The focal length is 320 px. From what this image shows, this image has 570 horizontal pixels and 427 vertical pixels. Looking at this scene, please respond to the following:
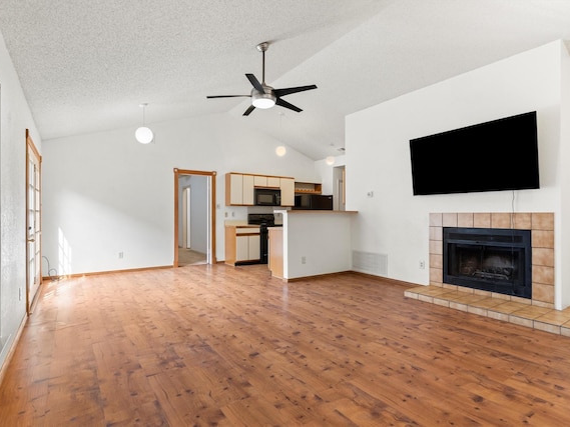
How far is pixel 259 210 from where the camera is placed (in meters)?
7.89

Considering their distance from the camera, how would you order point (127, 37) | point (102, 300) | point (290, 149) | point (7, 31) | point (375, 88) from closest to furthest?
point (7, 31) < point (127, 37) < point (102, 300) < point (375, 88) < point (290, 149)

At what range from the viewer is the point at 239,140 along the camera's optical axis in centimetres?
761

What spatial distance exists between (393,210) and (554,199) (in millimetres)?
2058

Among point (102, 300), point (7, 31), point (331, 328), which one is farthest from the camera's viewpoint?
point (102, 300)

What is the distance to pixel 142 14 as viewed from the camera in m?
2.37

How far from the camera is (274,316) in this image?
3.48 meters

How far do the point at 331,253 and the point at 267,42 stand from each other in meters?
3.55

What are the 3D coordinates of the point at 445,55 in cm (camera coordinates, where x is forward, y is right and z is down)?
(401, 195, -193)

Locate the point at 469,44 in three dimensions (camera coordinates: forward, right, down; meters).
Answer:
(3.74, 2.08, -1.92)

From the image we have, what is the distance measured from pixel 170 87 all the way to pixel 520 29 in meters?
4.00

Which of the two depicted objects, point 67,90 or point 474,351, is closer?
point 474,351

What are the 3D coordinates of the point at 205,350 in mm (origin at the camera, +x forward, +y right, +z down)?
(2609, -644, 1115)

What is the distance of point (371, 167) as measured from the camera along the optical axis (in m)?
5.63

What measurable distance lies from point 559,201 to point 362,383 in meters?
2.99

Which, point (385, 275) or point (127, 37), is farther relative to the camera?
point (385, 275)

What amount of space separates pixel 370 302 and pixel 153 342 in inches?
100

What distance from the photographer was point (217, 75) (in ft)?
13.8

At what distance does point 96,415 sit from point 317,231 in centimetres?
422

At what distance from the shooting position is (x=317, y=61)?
4667 millimetres

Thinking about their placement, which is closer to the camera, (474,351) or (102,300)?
(474,351)

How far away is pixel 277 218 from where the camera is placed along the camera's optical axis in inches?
318

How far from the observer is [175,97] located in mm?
4804
